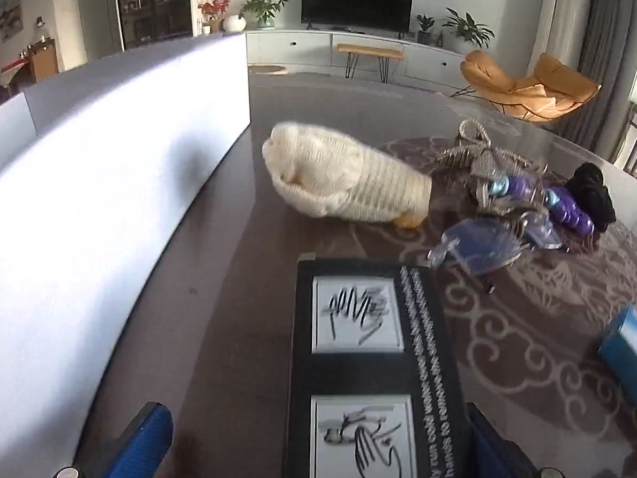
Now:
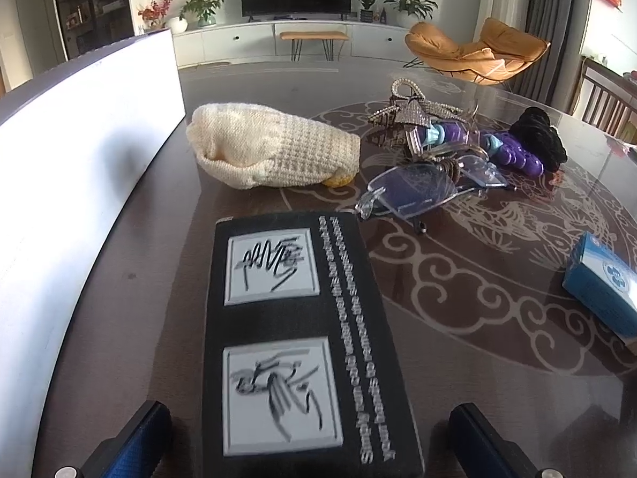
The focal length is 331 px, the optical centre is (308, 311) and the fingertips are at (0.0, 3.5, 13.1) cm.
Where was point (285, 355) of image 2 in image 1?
[371, 410]
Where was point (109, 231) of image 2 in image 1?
[170, 237]
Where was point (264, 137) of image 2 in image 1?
[344, 170]
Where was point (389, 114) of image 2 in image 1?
[456, 156]
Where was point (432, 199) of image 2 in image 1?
[495, 254]
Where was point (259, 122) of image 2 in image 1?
[340, 153]
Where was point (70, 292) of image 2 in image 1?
[127, 298]
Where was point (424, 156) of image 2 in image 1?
[489, 208]
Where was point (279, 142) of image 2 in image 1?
[357, 176]
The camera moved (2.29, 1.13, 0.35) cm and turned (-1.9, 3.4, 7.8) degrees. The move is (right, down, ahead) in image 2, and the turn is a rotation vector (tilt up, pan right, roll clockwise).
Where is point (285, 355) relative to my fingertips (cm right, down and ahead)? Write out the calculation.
Same point in image 1: (371, 410)
Lens distortion: small
Without the rotation = (371, 410) rotated by (1.9, -3.4, -7.8) degrees = (362, 389)
Parallax in x = 362 - 285 = 77 px
Pixels from centre = 362 - 308 = 54 px
Depth = (focal length * move right - pixels from centre * move ahead) / parallax = (331 * 2.29 - 54 * 0.35) / 77 = (757.99 - 18.9) / 77 = 739.09 / 77 = 9.6 cm
Right of the camera = (x - centre x) * depth / focal length = (285 - 308) * 9.6 / 331 = -0.7 cm
Down from the camera = (y - centre y) * depth / focal length = (355 - 311) * 9.6 / 331 = 1.3 cm
From the fingertips = (right, down, depth) - fingertips = (-0.7, 1.3, 9.6) - (0.0, 3.5, 13.1) = (-0.7, -2.2, -3.5) cm
Between the fingers? no
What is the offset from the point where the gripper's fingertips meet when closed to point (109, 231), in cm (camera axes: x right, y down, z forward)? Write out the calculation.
Same point in image 1: (170, 237)
Lens distortion: too large to triangulate
Depth by eye: about 17.5 cm
Right of the camera: about -12.4 cm
Down from the camera: about -5.0 cm
From the fingertips = (right, down, depth) - fingertips = (-12.4, -5.0, 17.5) - (0.0, 3.5, 13.1) = (-12.4, -8.5, 4.4) cm
Between the fingers? no
